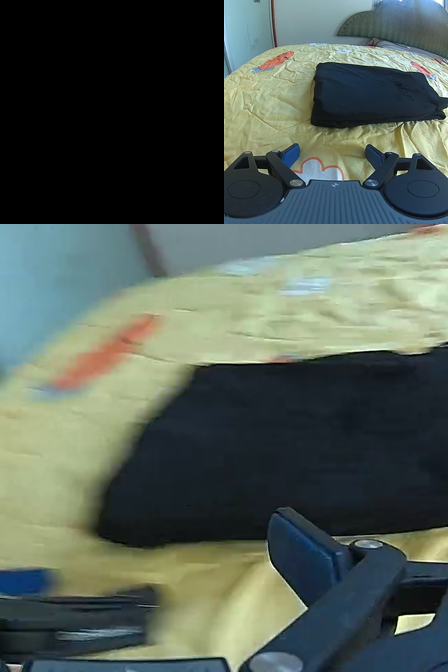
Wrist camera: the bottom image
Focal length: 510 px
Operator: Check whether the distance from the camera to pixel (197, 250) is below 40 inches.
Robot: No.
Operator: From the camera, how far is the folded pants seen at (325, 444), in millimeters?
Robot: About 340 millimeters.
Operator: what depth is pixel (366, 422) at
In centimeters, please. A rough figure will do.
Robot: About 34 centimeters.
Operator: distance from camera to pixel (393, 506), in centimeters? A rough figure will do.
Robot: About 27 centimeters.
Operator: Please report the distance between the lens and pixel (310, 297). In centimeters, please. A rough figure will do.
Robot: About 62 centimeters.
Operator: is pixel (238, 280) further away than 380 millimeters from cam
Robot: Yes.
